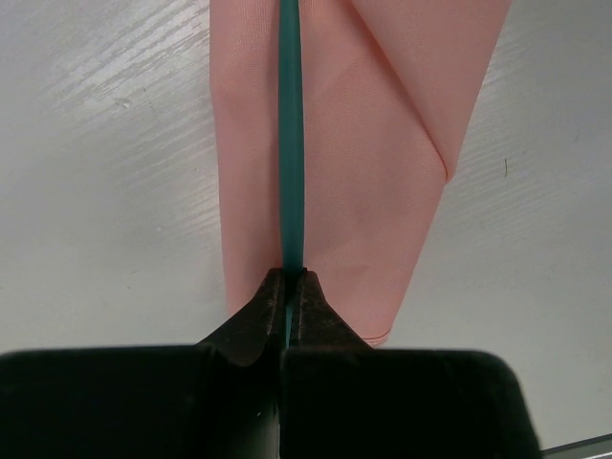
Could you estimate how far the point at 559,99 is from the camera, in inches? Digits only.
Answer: 5.5
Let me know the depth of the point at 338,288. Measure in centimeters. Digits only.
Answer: 17.6
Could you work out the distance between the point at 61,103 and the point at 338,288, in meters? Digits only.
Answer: 0.133
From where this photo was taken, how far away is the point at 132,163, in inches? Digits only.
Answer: 5.8
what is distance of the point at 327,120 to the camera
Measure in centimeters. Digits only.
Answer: 13.6
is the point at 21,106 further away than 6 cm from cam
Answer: yep
